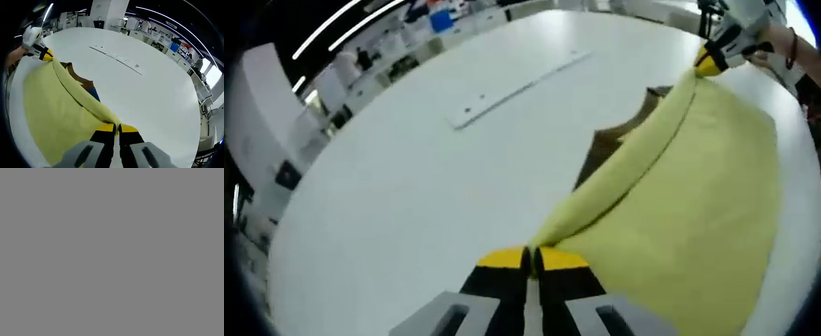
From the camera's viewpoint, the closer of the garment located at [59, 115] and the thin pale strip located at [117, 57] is the garment.
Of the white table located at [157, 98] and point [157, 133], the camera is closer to point [157, 133].
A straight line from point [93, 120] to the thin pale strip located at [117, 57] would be 0.259 m long.
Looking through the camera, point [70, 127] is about 0.101 m away.
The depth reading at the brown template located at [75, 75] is 0.182 m.
